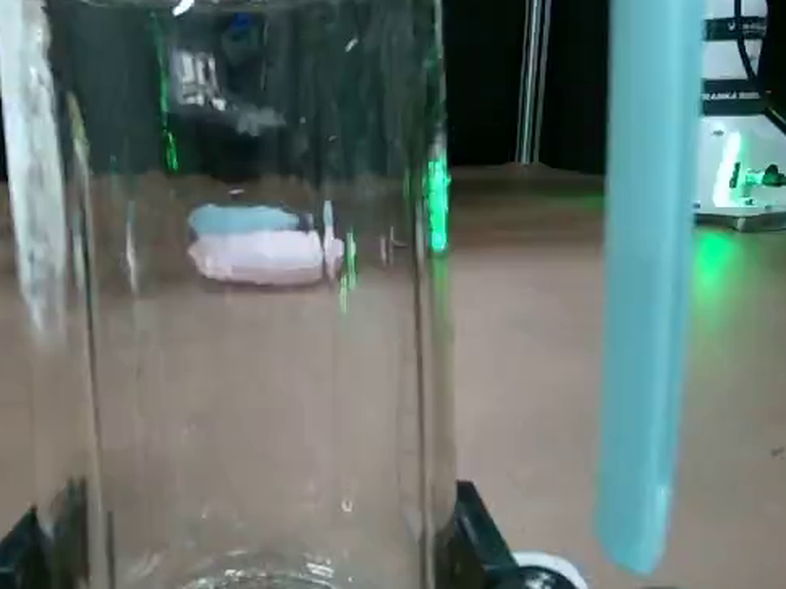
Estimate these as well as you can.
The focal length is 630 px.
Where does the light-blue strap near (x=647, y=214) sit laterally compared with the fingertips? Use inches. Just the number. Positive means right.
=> +2.2
